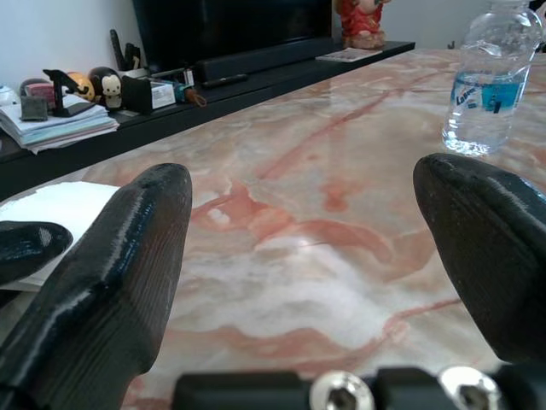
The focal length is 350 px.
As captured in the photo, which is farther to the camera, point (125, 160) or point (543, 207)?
point (125, 160)

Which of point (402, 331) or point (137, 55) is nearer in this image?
point (402, 331)

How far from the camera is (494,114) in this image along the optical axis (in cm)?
27.6

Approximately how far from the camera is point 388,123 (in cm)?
38.2

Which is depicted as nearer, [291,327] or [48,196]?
[291,327]

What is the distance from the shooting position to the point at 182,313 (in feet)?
0.588

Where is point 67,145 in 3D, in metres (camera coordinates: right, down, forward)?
(-0.501, -0.129, 0.857)

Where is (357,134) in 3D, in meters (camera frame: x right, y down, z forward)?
(0.090, -0.066, 0.364)

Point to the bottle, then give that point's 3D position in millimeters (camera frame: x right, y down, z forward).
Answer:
(486, 95), at (170, -81, 272)

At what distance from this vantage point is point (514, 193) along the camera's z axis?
2.55 inches

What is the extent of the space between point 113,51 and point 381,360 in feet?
4.401

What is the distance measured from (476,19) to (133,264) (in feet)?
1.014

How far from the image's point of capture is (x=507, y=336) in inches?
2.59

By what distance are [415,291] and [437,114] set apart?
28.3 centimetres

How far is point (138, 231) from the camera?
62mm

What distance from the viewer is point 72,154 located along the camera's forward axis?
0.882 meters

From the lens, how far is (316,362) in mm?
151

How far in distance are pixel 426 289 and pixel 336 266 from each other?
0.159 feet
